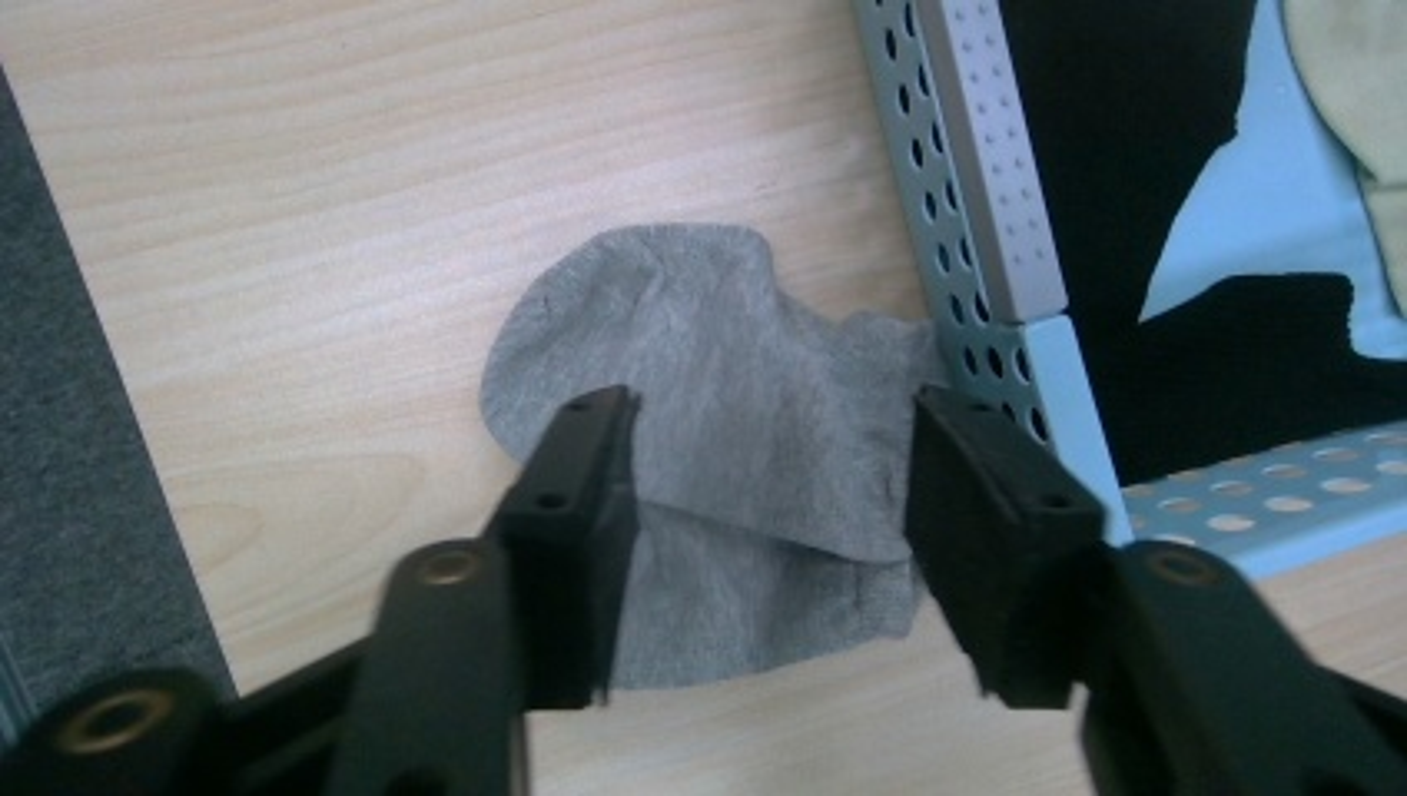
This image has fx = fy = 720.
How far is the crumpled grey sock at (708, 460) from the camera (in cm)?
20.9
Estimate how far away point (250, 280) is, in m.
0.202
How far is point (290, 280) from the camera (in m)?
0.203
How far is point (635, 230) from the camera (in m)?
0.210
